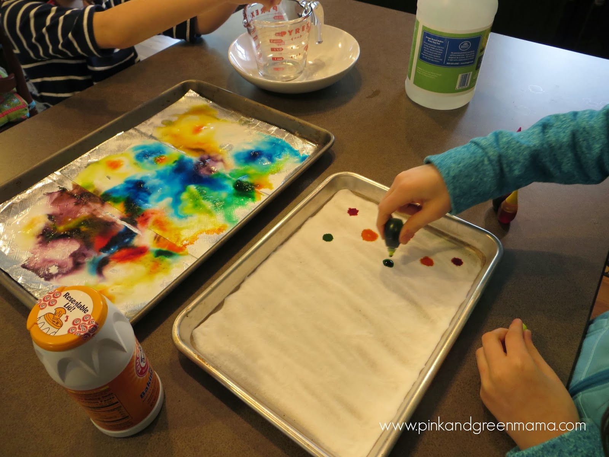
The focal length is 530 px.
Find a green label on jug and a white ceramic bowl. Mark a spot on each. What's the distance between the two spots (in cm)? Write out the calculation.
Green label on jug: at (446, 59), depth ≈ 74.7 cm
White ceramic bowl: at (315, 69), depth ≈ 89.5 cm
Gap in the image plane ≈ 18.3 cm
Depth gap = 89.5 − 74.7 = 14.8 cm
Total distance = √(gap in the image plane² + depth gap²) = √(18.3² + 14.8²) = 23.5 cm
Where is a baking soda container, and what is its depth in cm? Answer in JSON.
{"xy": [96, 359], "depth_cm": 42.0}
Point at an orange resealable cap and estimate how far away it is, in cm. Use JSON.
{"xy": [67, 317], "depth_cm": 41.2}
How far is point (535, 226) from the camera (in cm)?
66.5
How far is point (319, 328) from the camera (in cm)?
57.7
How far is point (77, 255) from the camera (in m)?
0.646
